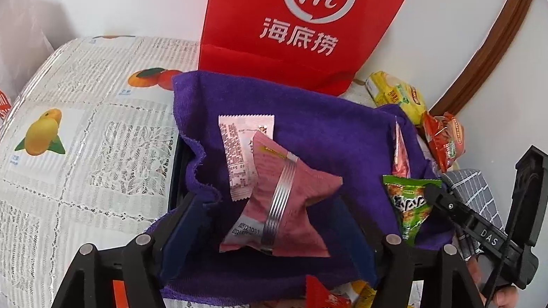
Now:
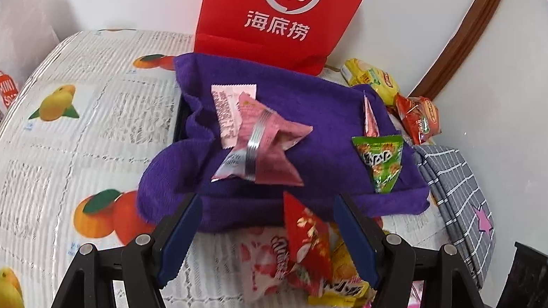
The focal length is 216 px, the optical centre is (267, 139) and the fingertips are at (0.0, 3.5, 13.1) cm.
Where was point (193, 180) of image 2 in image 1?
[196, 254]
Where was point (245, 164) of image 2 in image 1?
[260, 238]
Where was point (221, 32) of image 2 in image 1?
[231, 44]
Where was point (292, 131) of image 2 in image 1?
[321, 192]
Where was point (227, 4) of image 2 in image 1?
[239, 9]
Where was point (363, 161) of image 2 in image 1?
[392, 203]
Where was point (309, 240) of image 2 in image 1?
out of view
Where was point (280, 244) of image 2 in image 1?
out of view
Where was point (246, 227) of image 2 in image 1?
[259, 301]
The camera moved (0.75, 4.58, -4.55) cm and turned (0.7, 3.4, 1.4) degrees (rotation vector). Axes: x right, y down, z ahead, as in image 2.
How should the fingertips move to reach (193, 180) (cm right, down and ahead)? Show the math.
Match in image 1: (196, 254)
Lens distortion: too large to triangulate
Depth ≈ 17.5 cm
Right of the camera ≈ -6.4 cm
Down from the camera ≈ 3.5 cm
From the fingertips = (right, down, depth) - fingertips = (-6.4, 3.5, 17.5) - (0.0, 3.5, 13.1) = (-6.4, 0.0, 4.4) cm
Would closing now pinch that exact spot? no
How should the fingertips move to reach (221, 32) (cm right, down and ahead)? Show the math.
Match in image 1: (231, 44)
Lens distortion: too large to triangulate
Depth ≈ 28.0 cm
Right of the camera ≈ -6.7 cm
Down from the camera ≈ -15.5 cm
From the fingertips = (right, down, depth) - fingertips = (-6.7, -15.5, 28.0) - (0.0, 3.5, 13.1) = (-6.7, -19.0, 14.9) cm
Would closing now pinch that exact spot? no
